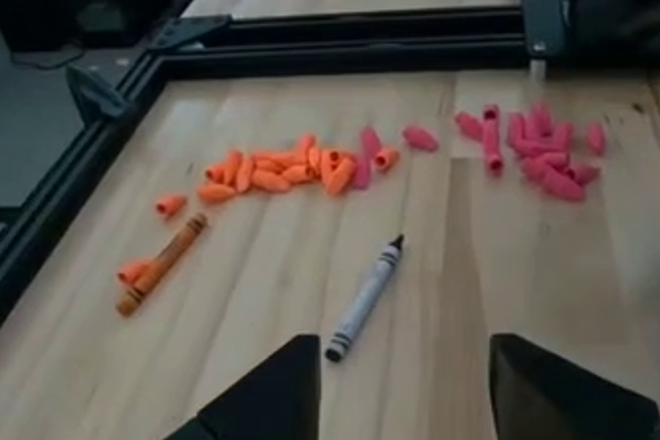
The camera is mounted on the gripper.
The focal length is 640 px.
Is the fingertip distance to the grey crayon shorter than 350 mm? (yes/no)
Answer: Yes.
